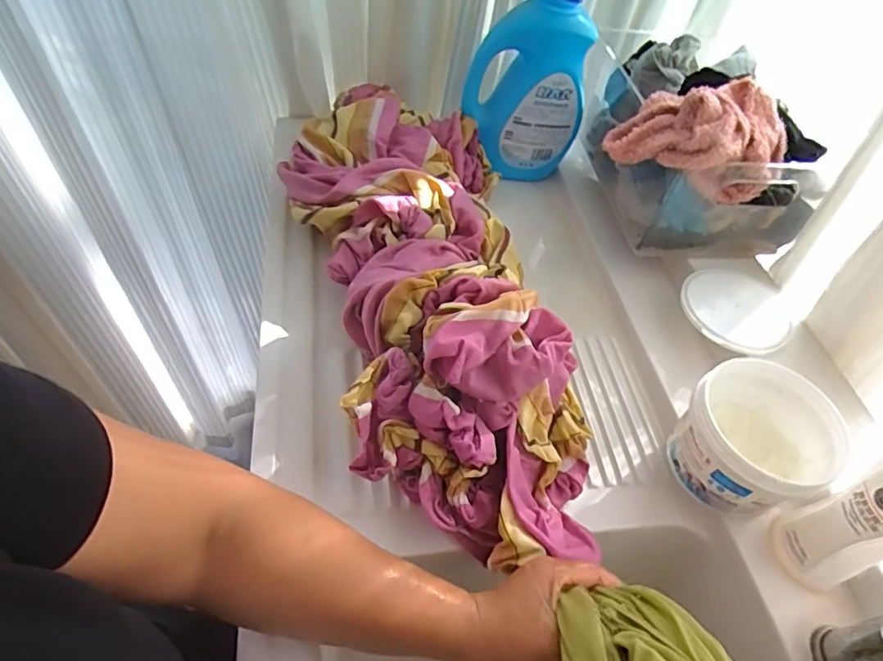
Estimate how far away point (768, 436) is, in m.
0.454
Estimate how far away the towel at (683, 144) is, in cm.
57.9
